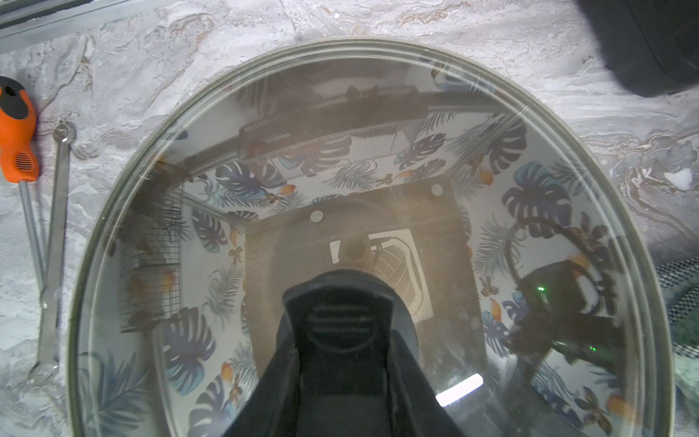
I want to know how far the surface at (533,132) is from the camera. Answer: 13.6 centimeters
Which one is deeper in the image, the surface at (57,78) or the surface at (589,31)? Answer: the surface at (57,78)
In three-dimensional space, how far apart are the surface at (599,24) and the surface at (533,132)? Answer: 21.5 centimeters
Work out which of the surface at (205,77) and the surface at (413,400) is closer to the camera. Answer: the surface at (413,400)
How far from the camera would you say the surface at (303,14) is? Answer: 26.7 centimeters
What's the distance to the surface at (599,24) from the camera position? Answer: 23.6 centimeters
How much distance lies between the surface at (205,77) and the surface at (413,400), point to point? Answer: 32.1 centimeters
